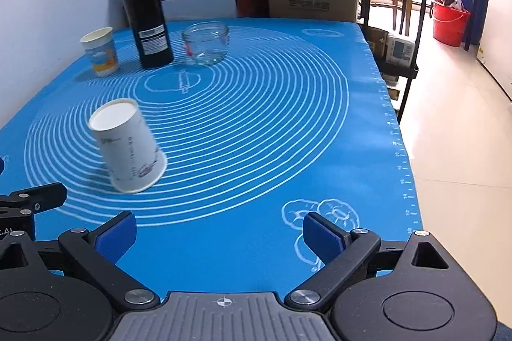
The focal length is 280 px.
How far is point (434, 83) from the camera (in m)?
1.19
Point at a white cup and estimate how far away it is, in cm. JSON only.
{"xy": [134, 159], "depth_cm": 26.1}
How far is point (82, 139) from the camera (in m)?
0.36
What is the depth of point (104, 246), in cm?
10.0
